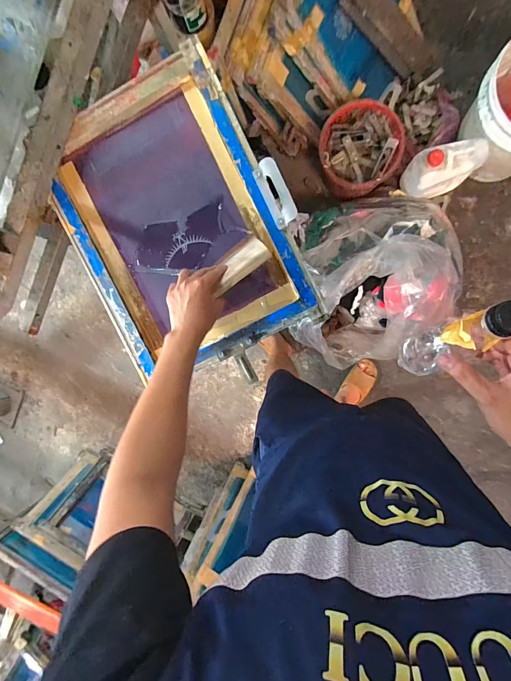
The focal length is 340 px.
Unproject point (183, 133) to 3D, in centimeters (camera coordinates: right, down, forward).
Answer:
(-13.9, -39.8, 66.1)

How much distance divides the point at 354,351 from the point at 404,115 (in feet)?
2.61

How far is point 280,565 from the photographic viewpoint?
24.2cm

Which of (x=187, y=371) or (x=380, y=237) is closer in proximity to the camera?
(x=187, y=371)

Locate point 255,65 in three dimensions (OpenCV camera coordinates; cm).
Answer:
(0.1, -76.0, 95.1)

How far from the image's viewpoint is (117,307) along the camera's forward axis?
0.69 metres

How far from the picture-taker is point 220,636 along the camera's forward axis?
0.668 feet

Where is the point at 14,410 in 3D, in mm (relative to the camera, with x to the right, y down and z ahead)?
(-1067, 308, 1527)

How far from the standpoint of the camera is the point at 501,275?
1.22 meters

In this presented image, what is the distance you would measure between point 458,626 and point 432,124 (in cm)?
127.7

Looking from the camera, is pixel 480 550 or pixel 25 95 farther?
pixel 25 95

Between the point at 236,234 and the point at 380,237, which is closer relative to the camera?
the point at 236,234

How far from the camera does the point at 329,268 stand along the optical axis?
1.18m

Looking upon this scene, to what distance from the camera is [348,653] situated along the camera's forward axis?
0.19 metres

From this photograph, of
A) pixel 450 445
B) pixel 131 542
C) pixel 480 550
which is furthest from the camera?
pixel 450 445

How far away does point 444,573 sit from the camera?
0.23m

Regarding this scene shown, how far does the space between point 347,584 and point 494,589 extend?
0.09 m

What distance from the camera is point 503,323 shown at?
0.30 meters

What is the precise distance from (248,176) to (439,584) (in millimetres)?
638

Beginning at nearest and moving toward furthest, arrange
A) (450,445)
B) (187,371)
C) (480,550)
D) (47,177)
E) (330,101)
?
(480,550) < (187,371) < (47,177) < (330,101) < (450,445)

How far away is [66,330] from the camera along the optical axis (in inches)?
58.70

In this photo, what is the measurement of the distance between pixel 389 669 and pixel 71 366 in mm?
1547

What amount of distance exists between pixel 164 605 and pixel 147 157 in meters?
0.70
